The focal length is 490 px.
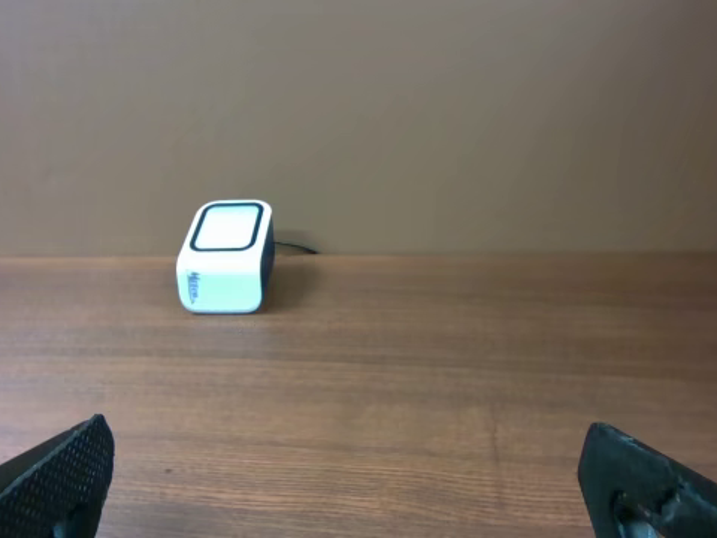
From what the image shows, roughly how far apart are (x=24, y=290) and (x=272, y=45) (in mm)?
420

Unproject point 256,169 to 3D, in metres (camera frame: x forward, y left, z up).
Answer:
(0.605, 0.129, 0.125)

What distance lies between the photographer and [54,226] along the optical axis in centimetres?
65.8

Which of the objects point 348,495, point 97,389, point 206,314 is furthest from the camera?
point 206,314

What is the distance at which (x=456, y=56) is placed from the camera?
534 mm

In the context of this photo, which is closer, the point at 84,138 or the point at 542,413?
the point at 542,413

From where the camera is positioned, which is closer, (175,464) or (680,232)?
(175,464)

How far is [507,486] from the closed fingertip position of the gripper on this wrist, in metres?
0.253

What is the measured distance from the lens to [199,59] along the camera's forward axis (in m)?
0.552

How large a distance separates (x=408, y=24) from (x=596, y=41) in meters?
0.202

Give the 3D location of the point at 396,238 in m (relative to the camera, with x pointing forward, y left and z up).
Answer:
(0.633, -0.049, 0.040)

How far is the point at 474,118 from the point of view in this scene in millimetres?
563

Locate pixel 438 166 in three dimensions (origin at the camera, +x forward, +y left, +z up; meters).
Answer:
(0.589, -0.096, 0.124)

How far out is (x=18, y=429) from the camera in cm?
36.4

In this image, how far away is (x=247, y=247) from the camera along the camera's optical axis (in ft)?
1.667

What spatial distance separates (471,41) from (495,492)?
44.9 cm

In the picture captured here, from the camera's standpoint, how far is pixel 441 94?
0.553 meters

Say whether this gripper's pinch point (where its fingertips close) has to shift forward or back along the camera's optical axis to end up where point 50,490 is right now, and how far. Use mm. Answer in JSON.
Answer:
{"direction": "back", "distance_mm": 21}

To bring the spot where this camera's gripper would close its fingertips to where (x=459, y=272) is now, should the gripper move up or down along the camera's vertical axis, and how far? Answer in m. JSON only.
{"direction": "up", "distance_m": 0.030}

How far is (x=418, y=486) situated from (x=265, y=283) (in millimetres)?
286

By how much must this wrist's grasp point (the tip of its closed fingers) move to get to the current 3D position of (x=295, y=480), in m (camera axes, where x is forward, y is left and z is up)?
(0.219, 0.039, -0.103)

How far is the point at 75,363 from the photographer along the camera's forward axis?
17.26 inches

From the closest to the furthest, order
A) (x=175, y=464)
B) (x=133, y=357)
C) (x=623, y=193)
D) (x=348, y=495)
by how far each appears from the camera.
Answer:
(x=348, y=495), (x=175, y=464), (x=133, y=357), (x=623, y=193)

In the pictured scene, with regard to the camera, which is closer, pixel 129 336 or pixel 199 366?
pixel 199 366

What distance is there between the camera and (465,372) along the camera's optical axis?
41.1 centimetres

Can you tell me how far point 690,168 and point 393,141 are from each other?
349mm

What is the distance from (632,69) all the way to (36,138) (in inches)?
28.18
